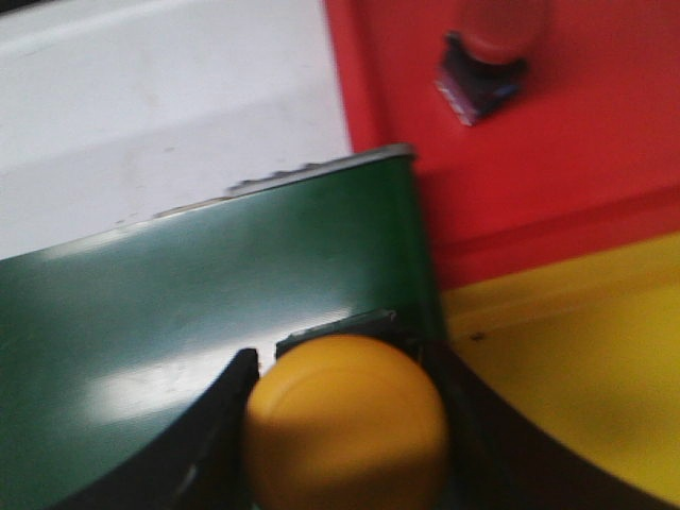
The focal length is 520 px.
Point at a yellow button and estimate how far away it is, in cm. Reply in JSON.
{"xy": [345, 430], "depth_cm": 8.4}
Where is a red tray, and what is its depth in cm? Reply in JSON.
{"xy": [570, 174], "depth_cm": 27.6}
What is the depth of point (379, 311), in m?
0.20
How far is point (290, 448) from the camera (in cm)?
8.3
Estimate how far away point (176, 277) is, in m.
0.22
